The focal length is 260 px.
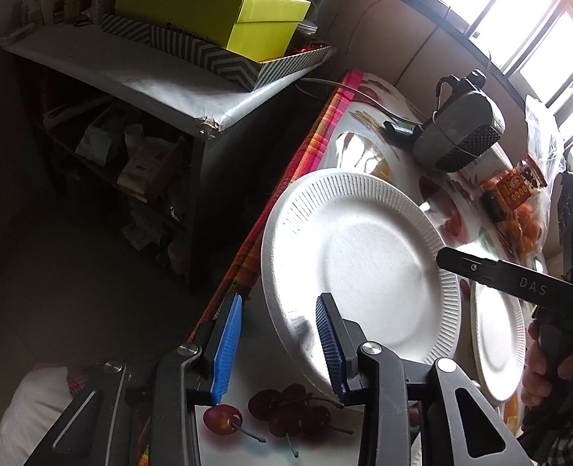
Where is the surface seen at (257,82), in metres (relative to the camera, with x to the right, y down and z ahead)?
(-0.029, -0.159, 0.234)

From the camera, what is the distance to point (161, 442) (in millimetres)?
38

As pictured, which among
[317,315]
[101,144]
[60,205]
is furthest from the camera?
[60,205]

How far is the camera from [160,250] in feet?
2.395

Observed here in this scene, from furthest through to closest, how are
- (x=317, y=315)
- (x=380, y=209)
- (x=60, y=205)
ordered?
(x=60, y=205), (x=380, y=209), (x=317, y=315)

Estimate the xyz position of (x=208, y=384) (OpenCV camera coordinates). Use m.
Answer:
(-0.023, 0.045, 0.064)

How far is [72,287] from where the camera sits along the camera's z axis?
56.8 cm

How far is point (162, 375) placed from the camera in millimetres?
61

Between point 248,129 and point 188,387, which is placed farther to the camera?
point 248,129

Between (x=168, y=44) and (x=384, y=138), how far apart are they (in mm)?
296

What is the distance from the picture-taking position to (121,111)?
1.376ft

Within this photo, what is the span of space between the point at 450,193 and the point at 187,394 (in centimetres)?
36.6

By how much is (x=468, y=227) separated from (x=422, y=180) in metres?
0.098

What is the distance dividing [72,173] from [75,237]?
0.757 ft

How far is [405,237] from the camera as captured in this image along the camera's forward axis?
197 mm

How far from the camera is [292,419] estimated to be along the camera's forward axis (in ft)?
0.366

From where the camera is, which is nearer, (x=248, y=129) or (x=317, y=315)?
(x=317, y=315)

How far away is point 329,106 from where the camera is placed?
0.921 feet

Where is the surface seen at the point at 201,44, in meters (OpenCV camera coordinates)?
(-0.091, -0.208, 0.214)

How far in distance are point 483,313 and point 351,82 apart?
0.392 metres

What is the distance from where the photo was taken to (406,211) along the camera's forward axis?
201 millimetres

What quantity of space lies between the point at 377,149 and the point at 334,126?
5.5 cm

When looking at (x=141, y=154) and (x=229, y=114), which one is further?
(x=141, y=154)
